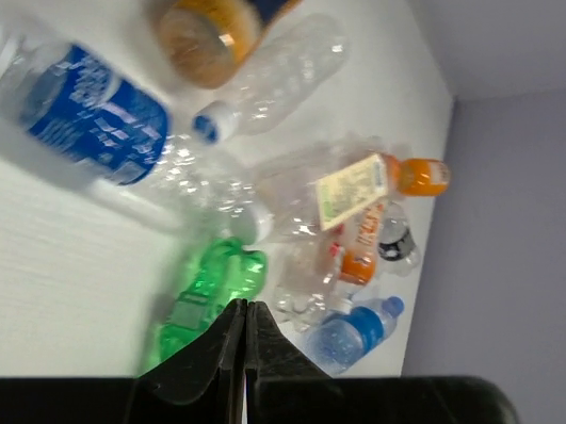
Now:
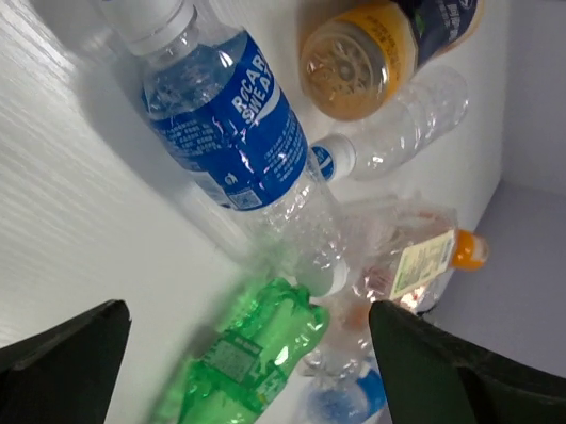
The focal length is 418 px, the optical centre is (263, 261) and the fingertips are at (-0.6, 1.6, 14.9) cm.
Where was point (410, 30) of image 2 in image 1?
out of view
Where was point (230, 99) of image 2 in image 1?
[67, 96]
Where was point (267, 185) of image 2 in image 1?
[138, 154]
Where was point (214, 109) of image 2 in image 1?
[60, 107]
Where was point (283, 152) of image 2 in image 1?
[139, 124]
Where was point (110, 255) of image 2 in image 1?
[44, 250]
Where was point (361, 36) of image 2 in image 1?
[195, 14]
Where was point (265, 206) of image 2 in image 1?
[151, 172]
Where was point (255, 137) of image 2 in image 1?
[105, 118]
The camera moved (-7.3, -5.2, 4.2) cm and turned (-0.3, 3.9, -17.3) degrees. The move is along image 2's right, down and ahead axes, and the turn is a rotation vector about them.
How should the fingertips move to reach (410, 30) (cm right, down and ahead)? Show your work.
Match in image 1: out of view, so can't triangulate
Depth by eye ≈ 26.4 cm
Right of the camera ≈ 9.5 cm
Down from the camera ≈ -14.8 cm
Offset = (right, down, depth) - fingertips = (9.5, -14.8, 26.4) - (-0.6, 1.6, 14.9) = (10.1, -16.4, 11.5) cm
Would closing now pinch that exact spot? no
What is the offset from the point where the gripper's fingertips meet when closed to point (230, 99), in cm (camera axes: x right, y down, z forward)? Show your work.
Match in image 1: (67, 96)
Lens distortion: small
Corrected for the turn = (67, 96) rotated by (0.3, -3.9, 17.3) degrees = (92, 31)
Disparity in x = 92 - 230 = -138 px
Pixels from centre = 92 - 263 = -171 px
Depth = (focal length × move right - pixels from centre × move ahead) / disparity = (418 × (-7.3) - (-171) × 4.2) / (-138) = (-3051.4 - (-718.2)) / (-138) = -2333.2 / (-138) = 16.9 cm
Right of the camera = (x - centre x) × depth / focal length = (230 - 263) × 16.9 / 418 = -1.3 cm
Down from the camera = (y - centre y) × depth / focal length = (99 - 261) × 16.9 / 418 = -6.5 cm
Offset = (right, down, depth) - fingertips = (-1.3, -6.5, 16.9) - (-0.6, 1.6, 14.9) = (-0.7, -8.1, 2.0) cm
Would closing now pinch that exact spot? no
